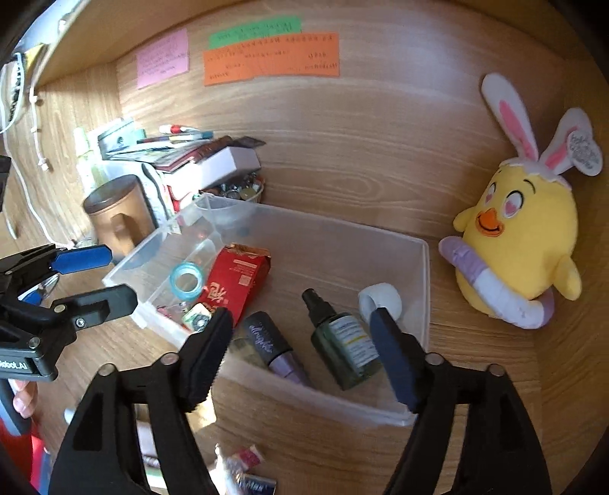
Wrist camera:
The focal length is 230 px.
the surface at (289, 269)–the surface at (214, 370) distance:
19.6 cm
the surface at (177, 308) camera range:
22.3 cm
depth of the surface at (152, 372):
6.2 cm
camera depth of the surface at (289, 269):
27.4 cm
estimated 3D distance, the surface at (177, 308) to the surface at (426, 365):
23.5 cm
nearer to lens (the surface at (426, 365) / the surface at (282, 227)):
the surface at (426, 365)
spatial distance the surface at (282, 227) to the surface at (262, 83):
20.8 cm
